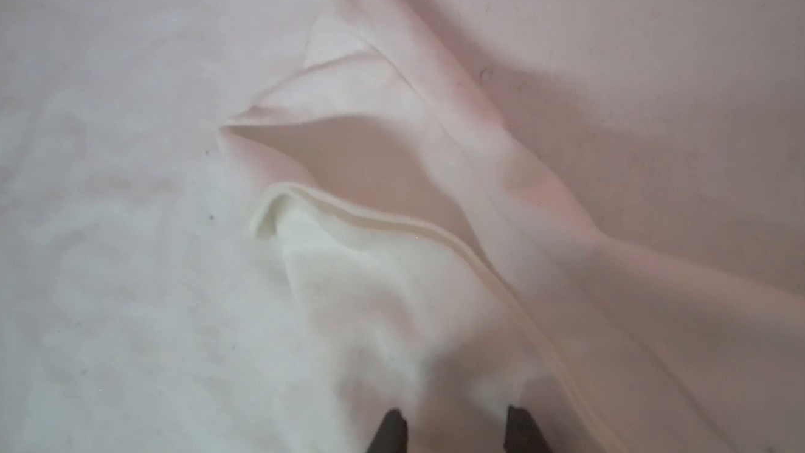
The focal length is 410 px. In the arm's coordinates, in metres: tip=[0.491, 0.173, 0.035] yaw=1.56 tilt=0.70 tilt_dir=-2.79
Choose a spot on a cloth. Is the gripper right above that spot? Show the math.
Cloth: pixel (147, 374)
Where the gripper would land: (457, 418)
Error right in the picture ≈ -0.110 m
Error up in the picture ≈ 0.003 m
Picture right, in the arm's axes = (cos(yaw), sin(yaw)) = (cos(1.56), sin(1.56)) = (0.011, 1.000)
Picture up, in the arm's axes = (-sin(yaw), cos(yaw)) = (-1.000, 0.011)
Move = error right × picture right + error up × picture up = -0.110 × (0.011, 1.000) + 0.003 × (-1.000, 0.011) = (-0.004, -0.110) m
New position = tip + move = (0.491, 0.173) + (-0.004, -0.110) = (0.487, 0.063) m
Length of the move = √((-0.004)² + (-0.110)²) = 0.110 m
Lined up (within 0.02 m)? 0.110 ≥ 0.02, so no
